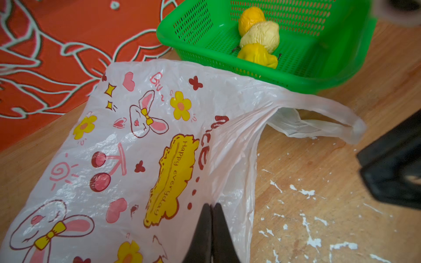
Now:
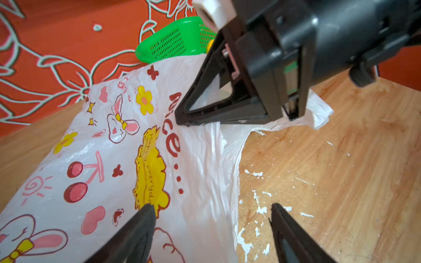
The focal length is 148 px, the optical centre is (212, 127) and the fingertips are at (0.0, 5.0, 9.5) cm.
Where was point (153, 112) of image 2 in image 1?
[189, 120]
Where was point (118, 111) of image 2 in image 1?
[146, 107]
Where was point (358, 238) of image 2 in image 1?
out of view
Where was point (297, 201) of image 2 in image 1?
[365, 238]
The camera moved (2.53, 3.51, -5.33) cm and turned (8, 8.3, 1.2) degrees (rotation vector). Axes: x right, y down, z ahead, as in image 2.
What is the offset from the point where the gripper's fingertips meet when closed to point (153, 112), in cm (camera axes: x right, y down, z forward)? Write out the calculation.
In image 1: (189, 120)
Lens distortion: small
With the camera's turn undone = (189, 120) rotated by (-8, -8.3, -1.2) degrees = (166, 142)
Parallax in y = 142 - 112 = 30 px
Pixels from centre = 142 - 127 = 15 px
Depth = (focal length · move down - pixels from centre · move ahead) / parallax = (148 · 3.51 - 15 · (-5.33)) / 30 = (519.48 - (-79.95)) / 30 = 599.43 / 30 = 20.0 cm
Right of the camera = (x - centre x) · depth / focal length = (153 - 212) · 20.0 / 148 = -8.0 cm
Down from the camera = (y - centre y) · depth / focal length = (112 - 127) · 20.0 / 148 = -2.0 cm
Offset = (right, down, depth) - fingertips = (-8.0, -2.0, 20.0) - (0.0, 5.0, 9.5) = (-8.0, -7.0, 10.5) cm
Between the fingers? no
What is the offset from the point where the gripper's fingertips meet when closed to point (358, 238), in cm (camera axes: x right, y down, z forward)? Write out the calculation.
In image 1: out of view, so can't triangulate
Depth ≈ 20.5 cm
Right of the camera ≈ 20.3 cm
Down from the camera ≈ 14.5 cm
Offset = (right, down, depth) - fingertips = (20.3, 14.5, 20.5) - (0.0, 5.0, 9.5) = (20.3, 9.5, 11.0) cm
Between the fingers? no
